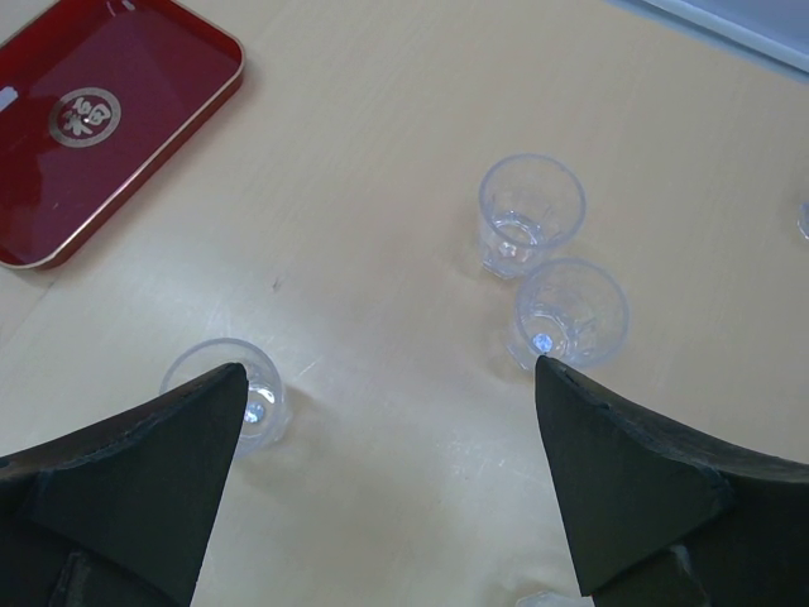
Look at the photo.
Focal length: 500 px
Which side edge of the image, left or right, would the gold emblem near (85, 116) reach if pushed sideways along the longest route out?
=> right
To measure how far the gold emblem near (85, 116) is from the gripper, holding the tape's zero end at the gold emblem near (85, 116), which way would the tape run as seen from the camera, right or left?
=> right
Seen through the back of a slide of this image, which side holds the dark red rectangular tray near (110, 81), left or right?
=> right
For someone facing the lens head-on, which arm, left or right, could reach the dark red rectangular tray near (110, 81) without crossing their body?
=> right
